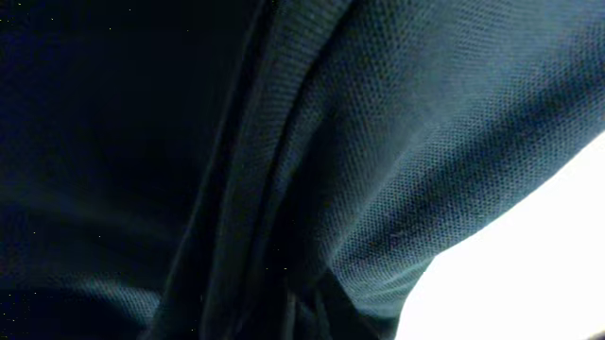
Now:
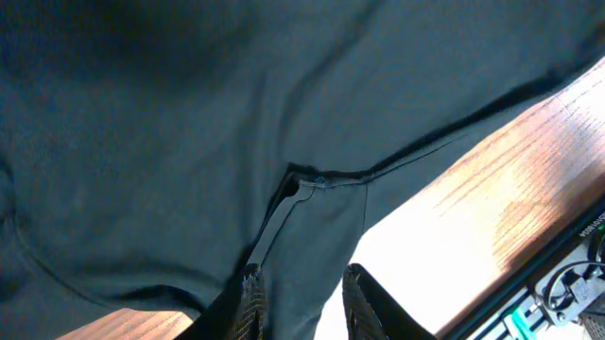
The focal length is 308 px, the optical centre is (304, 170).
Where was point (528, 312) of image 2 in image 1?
out of view
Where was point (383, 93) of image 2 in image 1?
out of view
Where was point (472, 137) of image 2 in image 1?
out of view
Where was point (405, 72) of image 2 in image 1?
out of view
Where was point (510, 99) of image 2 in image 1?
out of view
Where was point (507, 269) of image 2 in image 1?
out of view
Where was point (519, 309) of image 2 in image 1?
out of view
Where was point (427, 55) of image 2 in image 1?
out of view
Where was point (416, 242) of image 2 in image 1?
out of view
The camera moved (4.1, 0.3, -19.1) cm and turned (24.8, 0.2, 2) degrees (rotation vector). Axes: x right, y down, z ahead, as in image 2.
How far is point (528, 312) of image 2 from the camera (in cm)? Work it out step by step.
Match in image 1: out of view, so can't triangulate
Depth: about 32.1 cm
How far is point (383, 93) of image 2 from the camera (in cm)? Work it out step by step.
Match in image 1: out of view, so can't triangulate
Depth: about 27.6 cm
